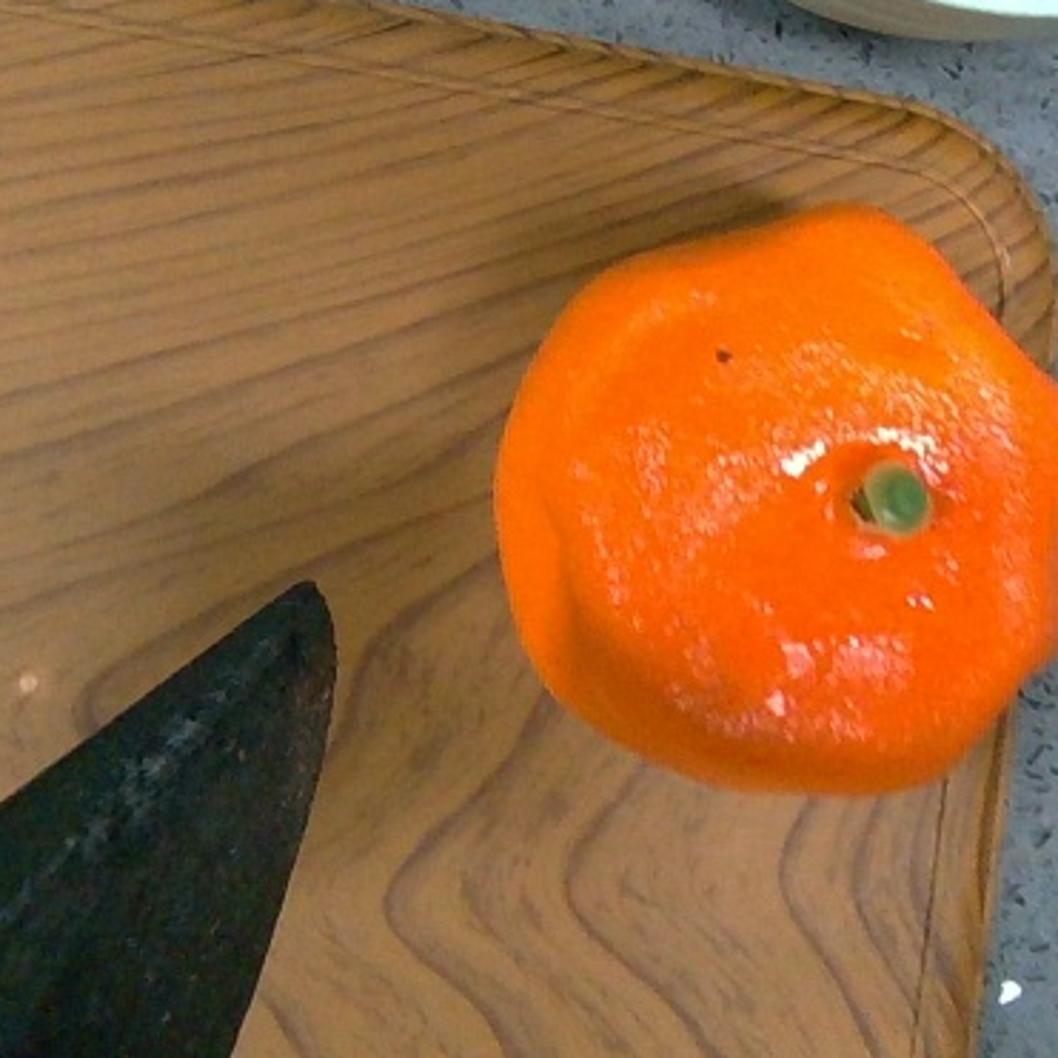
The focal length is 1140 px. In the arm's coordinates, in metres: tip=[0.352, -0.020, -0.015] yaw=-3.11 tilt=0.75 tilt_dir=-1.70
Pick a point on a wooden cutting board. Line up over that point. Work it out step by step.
Wooden cutting board: pixel (126, 295)
Spot straight below the gripper: (758, 636)
Error right in the picture ≈ -0.084 m
Error up in the picture ≈ 0.048 m
Picture right, in the arm's axes = (cos(yaw), sin(yaw)) = (cos(-3.11), sin(-3.11)) = (-1.000, -0.032)
Picture up, in the arm's axes = (-sin(yaw), cos(yaw)) = (0.032, -1.000)
Move = error right × picture right + error up × picture up = -0.084 × (-1.000, -0.032) + 0.048 × (0.032, -1.000) = (0.086, -0.045) m
Goal = tip + move = (0.352, -0.020) + (0.086, -0.045) = (0.438, -0.065) m
Length of the move = √(0.086² + (-0.045)²) = 0.097 m
Already lined up (within 0.02 m)? 0.097 ≥ 0.02, so no
